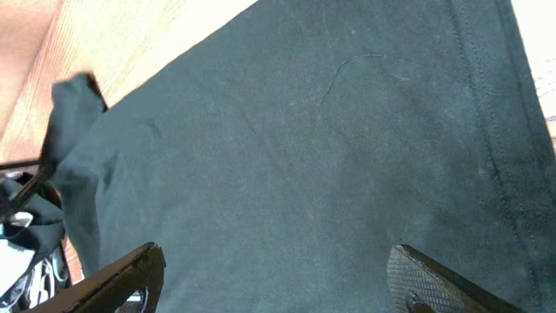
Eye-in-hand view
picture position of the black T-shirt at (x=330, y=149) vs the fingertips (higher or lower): higher
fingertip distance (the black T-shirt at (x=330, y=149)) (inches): 4.7
